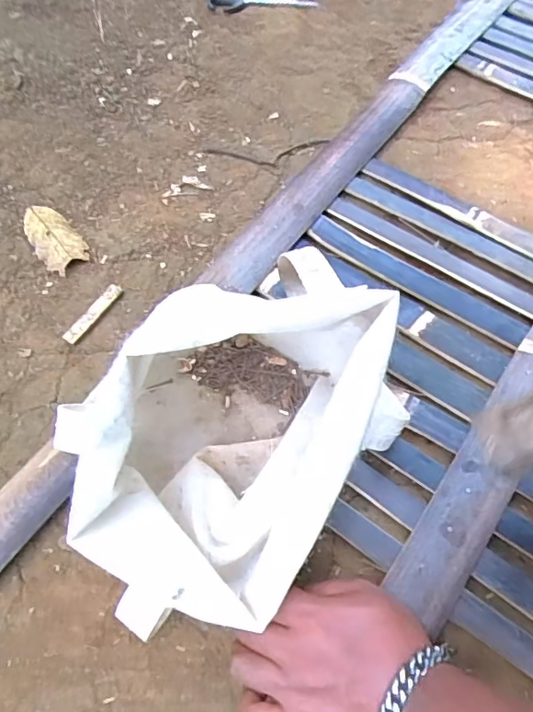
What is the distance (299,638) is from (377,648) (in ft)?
0.157

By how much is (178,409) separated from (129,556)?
14.7 cm

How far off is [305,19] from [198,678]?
80.2 centimetres

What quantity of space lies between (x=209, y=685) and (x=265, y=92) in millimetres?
638

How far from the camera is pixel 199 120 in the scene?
653 millimetres

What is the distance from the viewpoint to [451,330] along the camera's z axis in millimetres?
509

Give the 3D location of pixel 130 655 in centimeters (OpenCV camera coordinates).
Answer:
(-9.9, 21.9, 39.5)

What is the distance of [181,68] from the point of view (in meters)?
0.702

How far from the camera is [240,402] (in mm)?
472

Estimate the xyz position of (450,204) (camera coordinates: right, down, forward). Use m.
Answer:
(0.199, -0.164, 0.584)

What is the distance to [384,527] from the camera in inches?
16.88

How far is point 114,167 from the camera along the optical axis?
622 mm

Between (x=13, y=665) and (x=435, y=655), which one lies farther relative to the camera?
(x=13, y=665)

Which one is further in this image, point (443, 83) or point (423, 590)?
point (443, 83)

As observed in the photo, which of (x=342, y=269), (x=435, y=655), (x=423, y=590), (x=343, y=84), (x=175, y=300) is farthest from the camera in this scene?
(x=343, y=84)

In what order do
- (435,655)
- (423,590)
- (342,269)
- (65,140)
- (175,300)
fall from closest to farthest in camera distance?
(435,655)
(423,590)
(175,300)
(342,269)
(65,140)

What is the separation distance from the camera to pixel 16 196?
590 mm

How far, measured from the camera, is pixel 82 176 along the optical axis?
61.1 centimetres

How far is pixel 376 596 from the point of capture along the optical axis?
1.160ft

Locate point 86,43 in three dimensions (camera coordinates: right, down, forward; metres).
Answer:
(-0.239, -0.415, 0.717)

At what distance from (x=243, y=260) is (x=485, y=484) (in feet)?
0.968

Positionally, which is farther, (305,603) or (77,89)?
(77,89)

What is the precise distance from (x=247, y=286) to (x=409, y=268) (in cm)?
16.6
